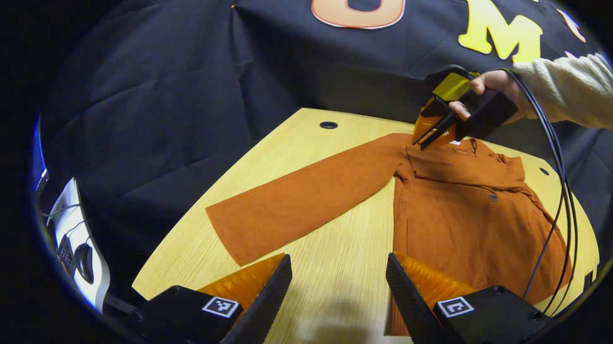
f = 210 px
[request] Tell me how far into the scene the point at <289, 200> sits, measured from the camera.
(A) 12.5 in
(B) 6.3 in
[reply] A
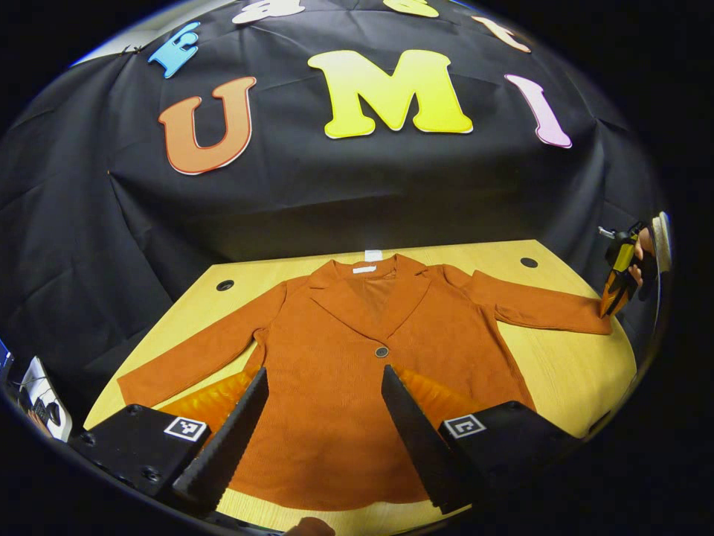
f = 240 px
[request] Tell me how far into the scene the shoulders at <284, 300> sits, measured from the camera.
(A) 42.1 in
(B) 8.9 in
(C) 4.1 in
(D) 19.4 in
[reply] D
